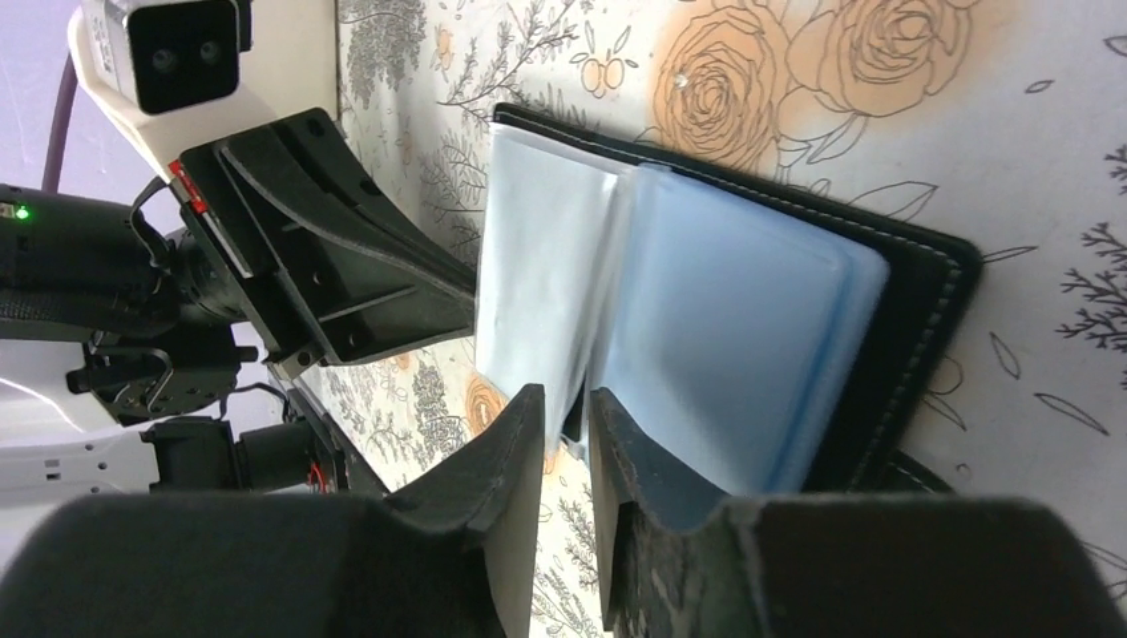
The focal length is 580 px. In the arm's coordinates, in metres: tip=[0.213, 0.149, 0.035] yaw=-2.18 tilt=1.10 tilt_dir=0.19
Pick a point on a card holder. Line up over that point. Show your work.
Card holder: pixel (933, 259)
Spot straight below the gripper: (653, 375)
Offset right in the picture ≈ 0.073 m
Offset up in the picture ≈ 0.039 m
Picture right, in the arm's axes = (cos(yaw), sin(yaw)) = (cos(-2.18), sin(-2.18)) = (-0.572, -0.820)
Picture up, in the arm's axes = (-sin(yaw), cos(yaw)) = (0.820, -0.572)
Move = offset right × picture right + offset up × picture up = 0.073 × (-0.572, -0.820) + 0.039 × (0.820, -0.572) = (-0.010, -0.082) m
Target = tip + move = (0.213, 0.149) + (-0.010, -0.082) = (0.203, 0.067) m
Distance to move = √((-0.010)² + (-0.082)²) = 0.083 m
Already lined up (within 0.02 m)? 0.083 ≥ 0.02, so no
